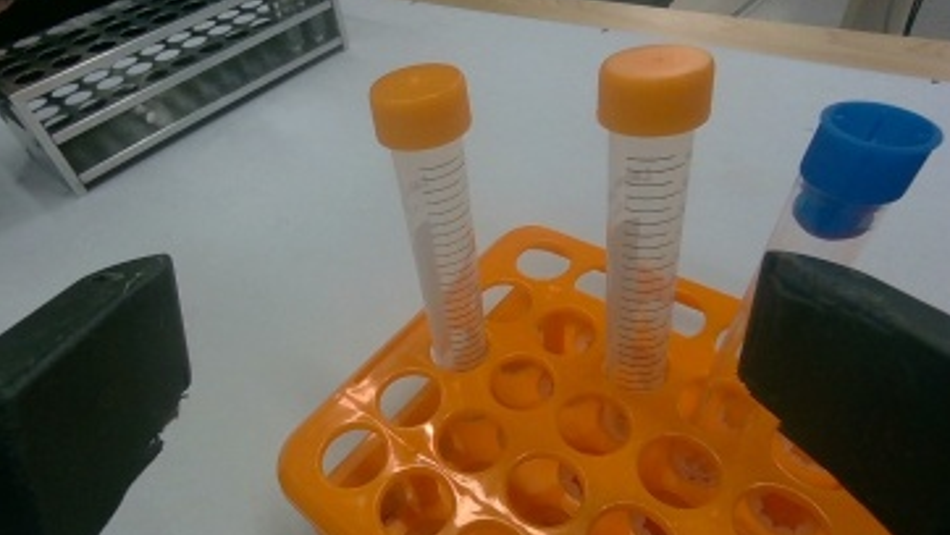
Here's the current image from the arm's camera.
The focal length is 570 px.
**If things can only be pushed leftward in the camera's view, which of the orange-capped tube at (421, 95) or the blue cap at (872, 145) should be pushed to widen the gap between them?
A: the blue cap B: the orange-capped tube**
B: the orange-capped tube

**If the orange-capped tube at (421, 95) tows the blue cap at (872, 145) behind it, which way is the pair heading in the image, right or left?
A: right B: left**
B: left

